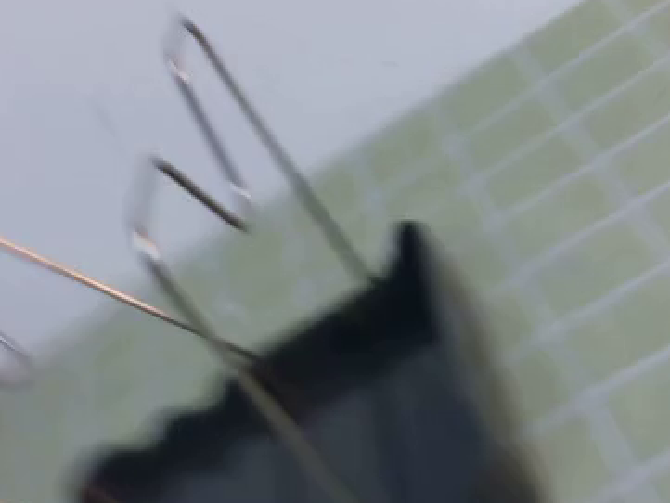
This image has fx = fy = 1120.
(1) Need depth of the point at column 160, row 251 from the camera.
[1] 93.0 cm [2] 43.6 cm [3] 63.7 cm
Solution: [3]
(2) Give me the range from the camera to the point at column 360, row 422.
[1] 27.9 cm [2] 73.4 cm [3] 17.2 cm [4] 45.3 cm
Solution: [4]
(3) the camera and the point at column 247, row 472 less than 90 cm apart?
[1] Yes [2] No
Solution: [1]
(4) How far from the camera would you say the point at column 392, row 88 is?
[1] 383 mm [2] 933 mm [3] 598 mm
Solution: [3]
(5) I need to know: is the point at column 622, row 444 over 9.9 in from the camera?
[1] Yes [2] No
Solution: [1]
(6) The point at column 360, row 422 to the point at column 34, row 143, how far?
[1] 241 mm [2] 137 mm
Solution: [1]
